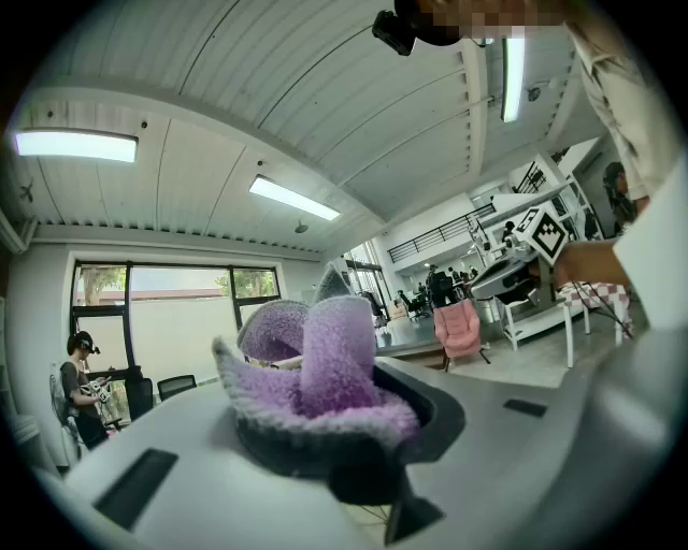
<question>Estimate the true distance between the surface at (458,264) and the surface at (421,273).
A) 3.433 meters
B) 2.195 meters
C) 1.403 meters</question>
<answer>B</answer>
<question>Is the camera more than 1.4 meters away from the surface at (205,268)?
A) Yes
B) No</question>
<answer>A</answer>
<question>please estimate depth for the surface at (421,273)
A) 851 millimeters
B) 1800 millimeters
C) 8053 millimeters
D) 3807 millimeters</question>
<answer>C</answer>
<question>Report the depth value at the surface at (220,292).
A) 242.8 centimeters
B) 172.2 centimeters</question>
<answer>A</answer>
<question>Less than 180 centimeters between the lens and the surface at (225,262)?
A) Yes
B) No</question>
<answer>B</answer>
